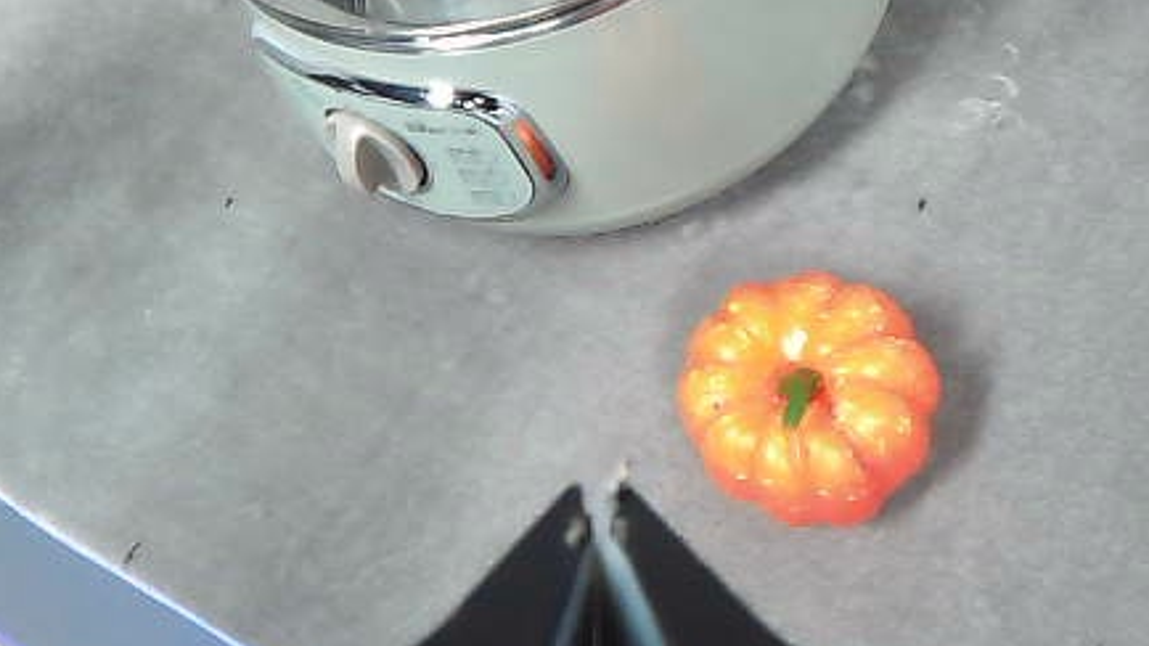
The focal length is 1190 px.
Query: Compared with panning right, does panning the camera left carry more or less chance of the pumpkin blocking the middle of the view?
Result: less
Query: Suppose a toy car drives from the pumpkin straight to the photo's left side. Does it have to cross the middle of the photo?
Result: yes
